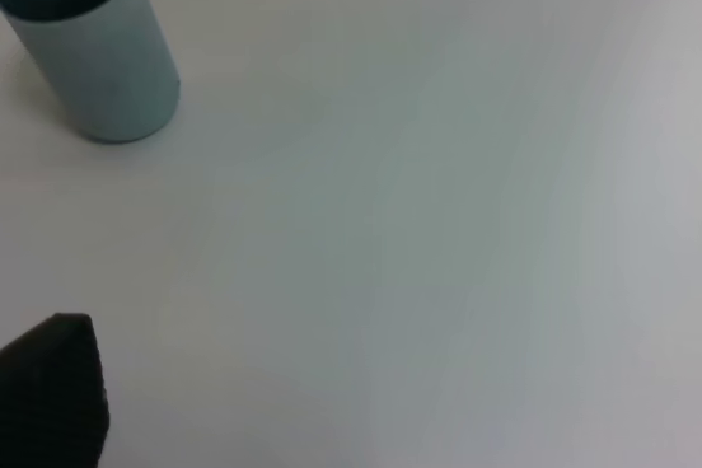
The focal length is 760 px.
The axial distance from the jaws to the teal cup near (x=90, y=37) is 27.8 centimeters.
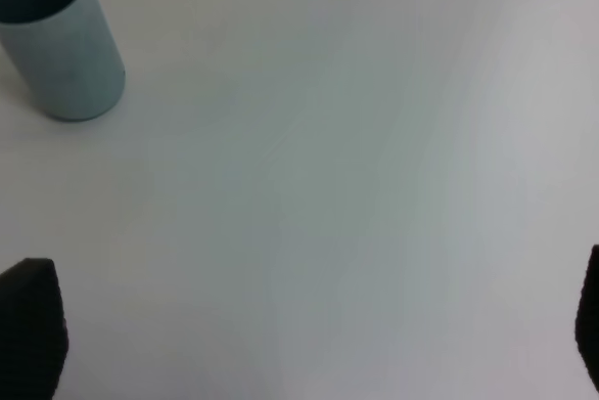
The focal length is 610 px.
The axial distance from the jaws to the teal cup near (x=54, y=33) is 27.7 centimeters.
